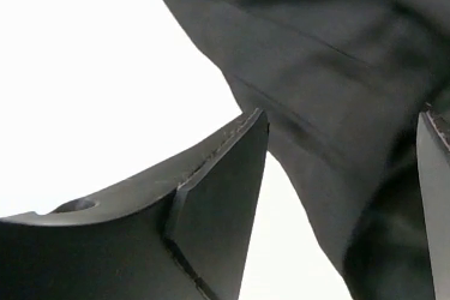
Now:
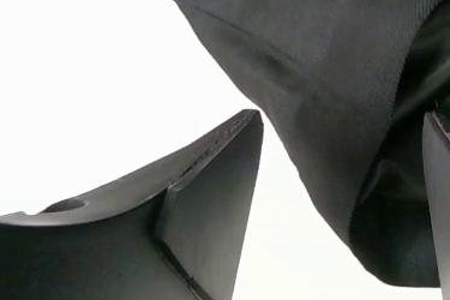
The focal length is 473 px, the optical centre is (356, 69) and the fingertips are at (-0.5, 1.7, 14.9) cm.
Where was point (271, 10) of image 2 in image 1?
[297, 86]
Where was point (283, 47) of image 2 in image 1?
[304, 115]
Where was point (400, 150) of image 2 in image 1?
[387, 202]
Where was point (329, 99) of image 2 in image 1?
[338, 159]
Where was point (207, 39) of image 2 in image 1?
[242, 101]
